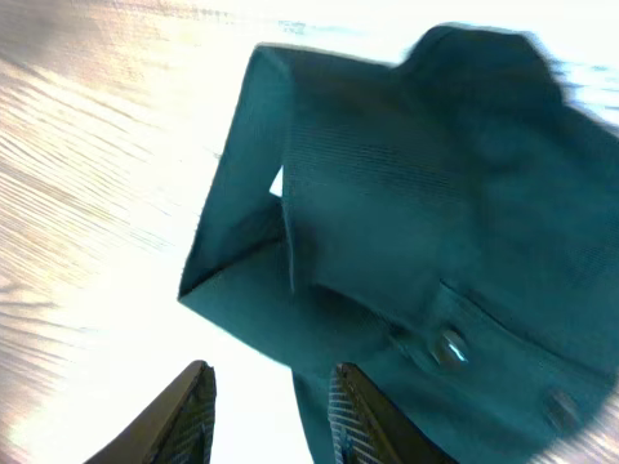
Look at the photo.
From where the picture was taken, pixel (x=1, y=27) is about 252 mm away.
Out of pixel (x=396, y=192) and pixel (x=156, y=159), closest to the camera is pixel (x=396, y=192).
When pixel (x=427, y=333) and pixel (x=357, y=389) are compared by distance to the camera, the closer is pixel (x=357, y=389).
